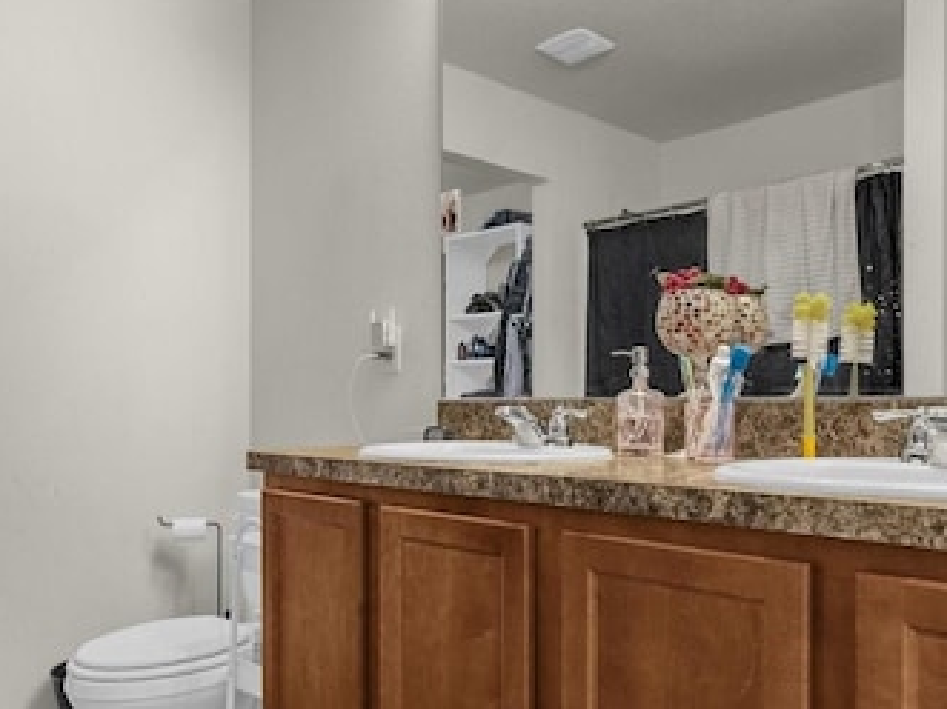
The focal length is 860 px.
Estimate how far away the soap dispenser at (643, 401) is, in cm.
170.2
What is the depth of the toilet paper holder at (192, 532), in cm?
277.1
